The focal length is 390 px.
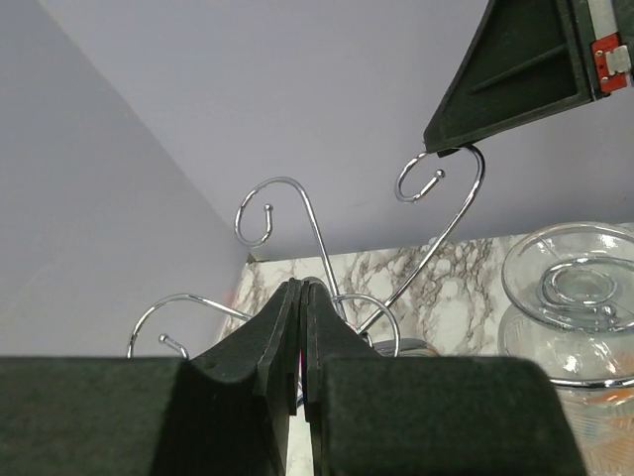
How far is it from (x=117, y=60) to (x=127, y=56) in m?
0.020

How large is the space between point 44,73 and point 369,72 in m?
0.384

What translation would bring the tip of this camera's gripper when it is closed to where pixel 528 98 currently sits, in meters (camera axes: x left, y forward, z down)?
(-0.104, 0.030, -0.086)

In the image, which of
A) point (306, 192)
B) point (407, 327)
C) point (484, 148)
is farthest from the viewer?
point (306, 192)

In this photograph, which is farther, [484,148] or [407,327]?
[407,327]

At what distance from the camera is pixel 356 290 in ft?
2.020

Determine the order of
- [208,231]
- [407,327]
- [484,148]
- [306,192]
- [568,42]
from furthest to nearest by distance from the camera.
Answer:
1. [208,231]
2. [306,192]
3. [407,327]
4. [484,148]
5. [568,42]

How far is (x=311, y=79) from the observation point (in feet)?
1.570

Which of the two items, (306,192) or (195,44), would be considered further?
(306,192)

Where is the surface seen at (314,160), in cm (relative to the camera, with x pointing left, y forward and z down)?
(0.9, 57.6, -12.2)

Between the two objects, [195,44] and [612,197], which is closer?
[195,44]

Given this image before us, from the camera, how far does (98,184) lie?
503mm

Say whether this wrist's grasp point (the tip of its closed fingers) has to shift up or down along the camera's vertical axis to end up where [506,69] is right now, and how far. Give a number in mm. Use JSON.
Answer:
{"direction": "up", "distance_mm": 100}

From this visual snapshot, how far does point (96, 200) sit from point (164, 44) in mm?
216

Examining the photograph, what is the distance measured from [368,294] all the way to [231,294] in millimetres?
269

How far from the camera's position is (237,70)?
48.8 cm

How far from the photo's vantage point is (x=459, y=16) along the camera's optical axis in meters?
0.394

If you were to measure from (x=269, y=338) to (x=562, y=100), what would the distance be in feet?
0.532

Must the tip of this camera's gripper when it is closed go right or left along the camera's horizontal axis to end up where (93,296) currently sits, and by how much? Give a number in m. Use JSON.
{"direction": "left", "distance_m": 0.277}

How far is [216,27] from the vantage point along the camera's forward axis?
17.74 inches

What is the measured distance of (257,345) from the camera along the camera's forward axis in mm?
85

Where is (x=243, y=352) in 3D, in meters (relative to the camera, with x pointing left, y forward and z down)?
(0.016, 0.081, 0.023)

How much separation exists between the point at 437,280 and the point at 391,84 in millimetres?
278

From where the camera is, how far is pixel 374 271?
0.624 m

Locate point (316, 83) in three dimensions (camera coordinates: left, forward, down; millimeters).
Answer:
(5, 482, -198)

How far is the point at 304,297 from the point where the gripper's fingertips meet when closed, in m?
0.020

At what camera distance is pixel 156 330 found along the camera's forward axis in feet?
1.846
